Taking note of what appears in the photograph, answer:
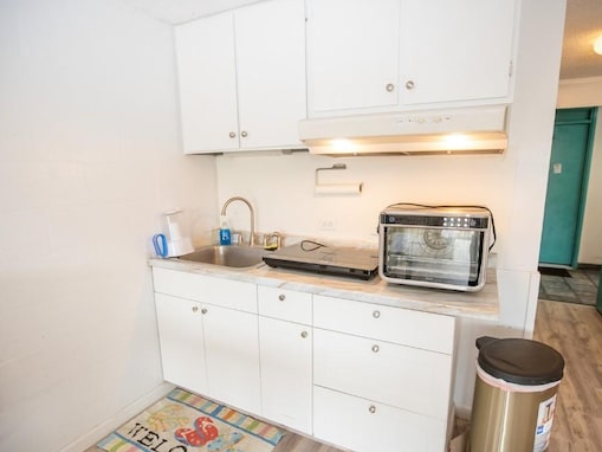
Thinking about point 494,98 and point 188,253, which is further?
point 188,253

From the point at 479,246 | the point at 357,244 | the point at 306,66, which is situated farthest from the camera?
the point at 357,244

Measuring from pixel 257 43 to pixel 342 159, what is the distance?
30.8 inches

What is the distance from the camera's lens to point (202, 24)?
1.96 m

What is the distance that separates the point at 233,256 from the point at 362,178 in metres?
1.03

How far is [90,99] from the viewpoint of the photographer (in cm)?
170

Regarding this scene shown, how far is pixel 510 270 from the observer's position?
1790 mm

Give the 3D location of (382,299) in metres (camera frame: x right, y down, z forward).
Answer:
(0.35, 0.31, 1.42)

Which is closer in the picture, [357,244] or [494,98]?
[494,98]

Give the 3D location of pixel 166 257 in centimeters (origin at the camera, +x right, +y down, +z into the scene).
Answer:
(-82, 19, 206)

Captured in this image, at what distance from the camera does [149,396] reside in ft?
6.83

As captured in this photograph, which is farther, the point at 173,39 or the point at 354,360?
the point at 173,39

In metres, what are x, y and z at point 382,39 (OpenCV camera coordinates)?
(0.37, -0.85, 1.55)

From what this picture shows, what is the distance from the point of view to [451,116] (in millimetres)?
1343

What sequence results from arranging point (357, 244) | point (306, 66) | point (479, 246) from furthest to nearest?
point (357, 244) > point (306, 66) > point (479, 246)

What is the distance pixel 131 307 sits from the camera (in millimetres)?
1962

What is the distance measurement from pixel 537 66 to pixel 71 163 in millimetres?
2296

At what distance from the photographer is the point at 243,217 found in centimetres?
247

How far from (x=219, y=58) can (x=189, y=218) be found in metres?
1.00

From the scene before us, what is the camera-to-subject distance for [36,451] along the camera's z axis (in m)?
1.56

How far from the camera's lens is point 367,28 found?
1.57m

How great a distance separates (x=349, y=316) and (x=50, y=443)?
1560mm

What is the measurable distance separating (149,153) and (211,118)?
16.2 inches
